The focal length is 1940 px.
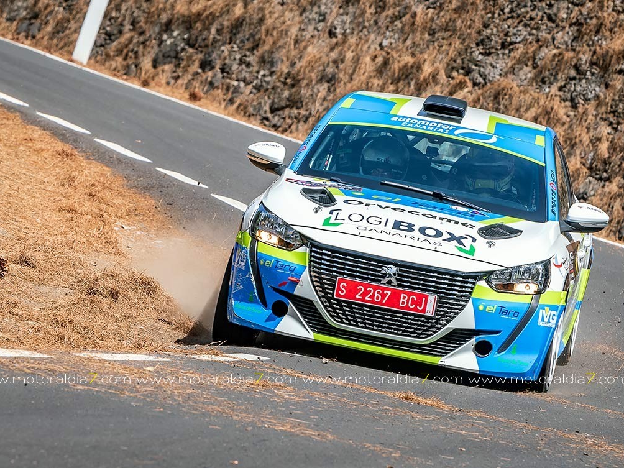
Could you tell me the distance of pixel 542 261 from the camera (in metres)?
12.1

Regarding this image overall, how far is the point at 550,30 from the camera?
42.6m

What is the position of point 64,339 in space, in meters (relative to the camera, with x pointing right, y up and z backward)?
(-1.57, -0.67, -12.28)

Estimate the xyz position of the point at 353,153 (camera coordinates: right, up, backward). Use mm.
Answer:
(306, 593, -14320)

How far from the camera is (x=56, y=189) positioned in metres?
21.8

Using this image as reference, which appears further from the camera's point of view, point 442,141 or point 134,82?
point 134,82

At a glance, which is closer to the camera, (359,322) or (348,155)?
(359,322)

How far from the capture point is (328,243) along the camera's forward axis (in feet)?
38.5

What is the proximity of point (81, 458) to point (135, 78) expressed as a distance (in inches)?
1612

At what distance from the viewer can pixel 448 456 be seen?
9.05m

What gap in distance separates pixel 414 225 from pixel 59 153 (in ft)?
45.0

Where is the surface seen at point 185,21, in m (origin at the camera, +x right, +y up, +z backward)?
(-3.28, 5.51, -50.16)

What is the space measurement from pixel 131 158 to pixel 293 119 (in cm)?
1591

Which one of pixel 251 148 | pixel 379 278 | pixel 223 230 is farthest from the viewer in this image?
pixel 223 230

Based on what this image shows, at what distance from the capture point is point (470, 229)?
40.1 ft

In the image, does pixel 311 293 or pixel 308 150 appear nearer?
pixel 311 293

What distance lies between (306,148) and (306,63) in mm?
31042

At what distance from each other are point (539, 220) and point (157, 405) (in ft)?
16.0

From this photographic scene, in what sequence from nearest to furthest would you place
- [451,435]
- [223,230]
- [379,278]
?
[451,435] → [379,278] → [223,230]

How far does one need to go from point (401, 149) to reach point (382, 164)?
277 mm

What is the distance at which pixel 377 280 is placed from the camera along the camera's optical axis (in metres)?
11.7

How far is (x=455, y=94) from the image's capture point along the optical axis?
137ft

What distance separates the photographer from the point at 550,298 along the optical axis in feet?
39.8
